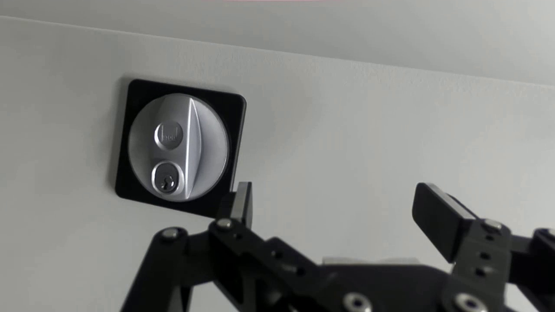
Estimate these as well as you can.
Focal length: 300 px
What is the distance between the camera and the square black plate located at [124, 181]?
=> 22.3 cm
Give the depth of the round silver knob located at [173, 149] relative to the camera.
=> 20.0 cm
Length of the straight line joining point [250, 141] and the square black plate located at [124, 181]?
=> 10.2 cm
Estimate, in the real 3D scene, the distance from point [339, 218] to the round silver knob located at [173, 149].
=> 12.3 cm
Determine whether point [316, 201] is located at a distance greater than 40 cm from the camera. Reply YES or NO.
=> NO
